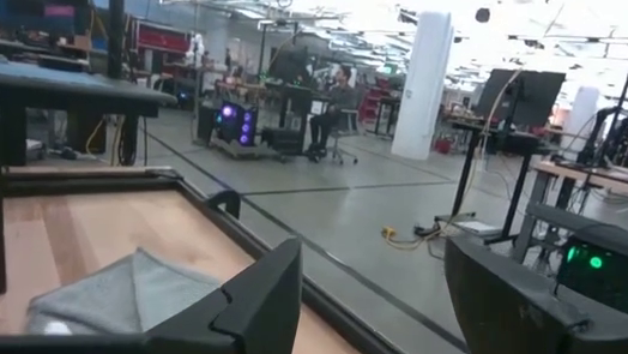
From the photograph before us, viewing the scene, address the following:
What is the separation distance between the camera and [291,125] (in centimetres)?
494.8

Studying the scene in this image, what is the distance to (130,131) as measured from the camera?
1.421 metres

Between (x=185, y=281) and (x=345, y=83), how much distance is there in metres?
4.978

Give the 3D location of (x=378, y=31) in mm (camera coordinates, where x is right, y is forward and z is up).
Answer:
(887, 5338, 1993)

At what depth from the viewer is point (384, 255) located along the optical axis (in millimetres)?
2693

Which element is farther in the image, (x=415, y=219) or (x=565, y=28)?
(x=565, y=28)

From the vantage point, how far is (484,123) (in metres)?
2.938

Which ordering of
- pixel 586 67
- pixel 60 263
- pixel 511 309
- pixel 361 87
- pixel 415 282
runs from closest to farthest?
pixel 511 309, pixel 60 263, pixel 415 282, pixel 586 67, pixel 361 87

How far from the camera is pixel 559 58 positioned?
14.146ft

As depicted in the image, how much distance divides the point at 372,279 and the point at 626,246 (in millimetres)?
1441

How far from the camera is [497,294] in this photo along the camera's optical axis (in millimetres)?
76

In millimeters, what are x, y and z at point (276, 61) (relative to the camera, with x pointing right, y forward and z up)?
(-465, 4937, 1439)

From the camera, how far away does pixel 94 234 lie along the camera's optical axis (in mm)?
561

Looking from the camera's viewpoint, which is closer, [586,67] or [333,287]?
[333,287]

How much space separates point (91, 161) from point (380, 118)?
3.786 m

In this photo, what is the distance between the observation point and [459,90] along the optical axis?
535.8cm

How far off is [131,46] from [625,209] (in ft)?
16.419

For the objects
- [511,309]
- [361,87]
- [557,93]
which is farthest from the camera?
[361,87]

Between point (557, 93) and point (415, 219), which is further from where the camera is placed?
point (415, 219)

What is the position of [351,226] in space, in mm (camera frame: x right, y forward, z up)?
(311, 3157, -400)

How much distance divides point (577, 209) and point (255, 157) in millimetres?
3421

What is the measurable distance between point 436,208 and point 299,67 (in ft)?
8.065

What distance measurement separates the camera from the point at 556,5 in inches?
167.66
